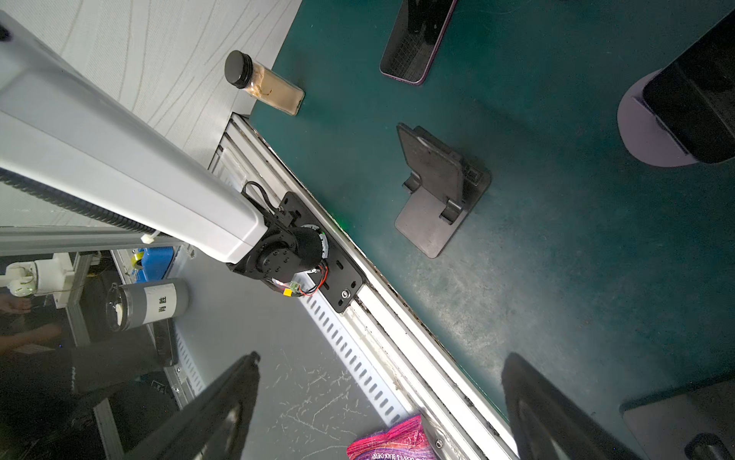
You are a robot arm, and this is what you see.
Consider two statements: the black cap at column 238, row 64 is to the right of the purple phone, and the black cap at column 238, row 64 is to the left of the purple phone. Which statement fails, the first claim or the second claim?
the first claim
If I nudge the purple phone away from the black cap at column 238, row 64, which way does it travel in the photo, right or left?
right
